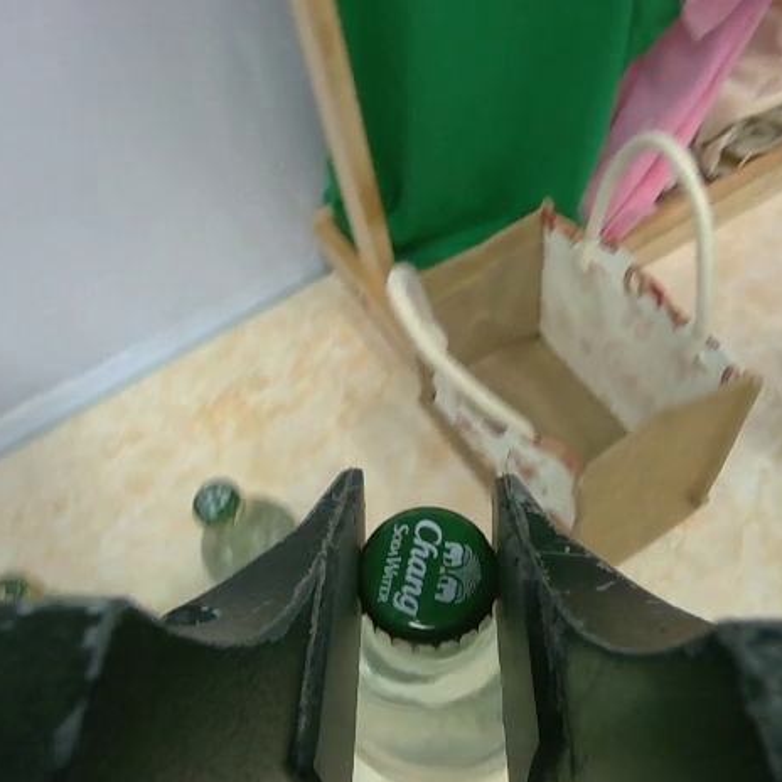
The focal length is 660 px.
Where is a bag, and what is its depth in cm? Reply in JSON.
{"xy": [568, 380], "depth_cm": 57.9}
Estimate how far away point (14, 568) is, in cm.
54.8
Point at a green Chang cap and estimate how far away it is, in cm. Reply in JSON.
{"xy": [427, 589], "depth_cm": 11.5}
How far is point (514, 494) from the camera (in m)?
0.126
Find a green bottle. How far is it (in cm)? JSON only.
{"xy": [243, 526], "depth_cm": 37.9}
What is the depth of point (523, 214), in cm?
63.0
